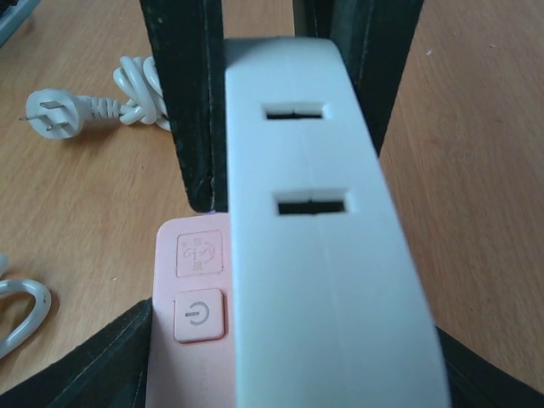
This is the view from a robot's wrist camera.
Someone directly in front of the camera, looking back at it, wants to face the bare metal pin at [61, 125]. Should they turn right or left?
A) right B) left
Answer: A
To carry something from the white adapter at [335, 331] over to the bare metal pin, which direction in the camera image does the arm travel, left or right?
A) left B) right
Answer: A
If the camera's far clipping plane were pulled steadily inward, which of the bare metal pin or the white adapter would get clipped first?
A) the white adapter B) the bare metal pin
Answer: B
